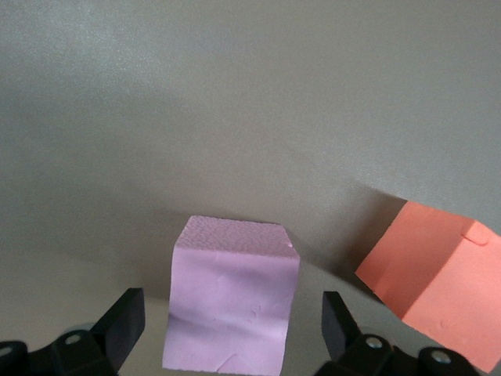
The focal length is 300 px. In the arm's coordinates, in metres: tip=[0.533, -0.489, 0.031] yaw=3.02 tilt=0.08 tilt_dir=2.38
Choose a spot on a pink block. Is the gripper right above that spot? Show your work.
Pink block: pixel (231, 301)
Going straight down, the gripper lands at: (233, 306)
Gap right in the image ≈ -0.001 m
Gap up in the image ≈ 0.014 m
Image right, in the arm's axes = (cos(yaw), sin(yaw)) = (cos(3.02), sin(3.02)) = (-0.993, 0.121)
Image up, in the arm's axes = (-sin(yaw), cos(yaw)) = (-0.121, -0.993)
Move = gap right × image right + gap up × image up = -0.001 × (-0.993, 0.121) + 0.014 × (-0.121, -0.993) = (-0.001, -0.014) m
Goal = tip + move = (0.533, -0.489) + (-0.001, -0.014) = (0.532, -0.503) m
Distance to move = √((-0.001)² + (-0.014)²) = 0.014 m
Lined up (within 0.02 m)? 0.014 < 0.02, so yes
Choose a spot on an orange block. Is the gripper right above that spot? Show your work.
Orange block: pixel (438, 274)
Going straight down, the gripper lands at: (233, 306)
Gap right in the image ≈ 0.101 m
Gap up in the image ≈ 0.021 m
Image right, in the arm's axes = (cos(yaw), sin(yaw)) = (cos(3.02), sin(3.02)) = (-0.993, 0.121)
Image up, in the arm's axes = (-sin(yaw), cos(yaw)) = (-0.121, -0.993)
Move = gap right × image right + gap up × image up = 0.101 × (-0.993, 0.121) + 0.021 × (-0.121, -0.993) = (-0.103, -0.009) m
Goal = tip + move = (0.533, -0.489) + (-0.103, -0.009) = (0.430, -0.498) m
Distance to move = √((-0.103)² + (-0.009)²) = 0.103 m
Lined up (within 0.02 m)? 0.103 ≥ 0.02, so no
